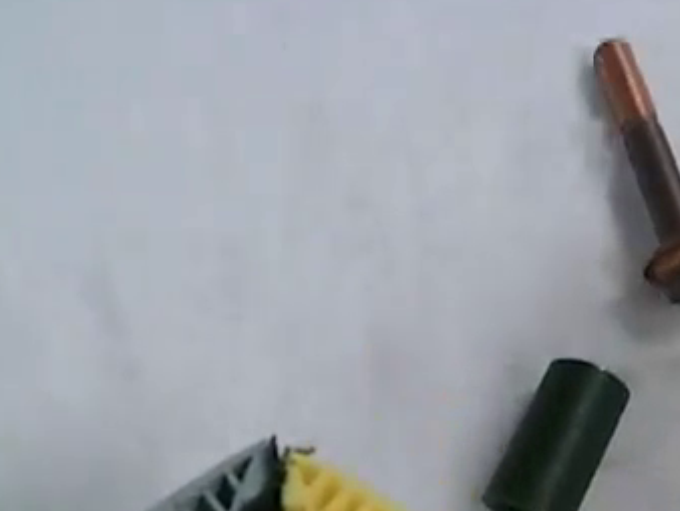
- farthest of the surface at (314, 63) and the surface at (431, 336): the surface at (314, 63)
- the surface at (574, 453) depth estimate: 17.5 centimetres
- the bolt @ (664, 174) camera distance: 21.0 centimetres
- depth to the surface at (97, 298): 21.8 centimetres
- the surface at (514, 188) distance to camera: 22.3 centimetres
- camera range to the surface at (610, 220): 21.6 centimetres
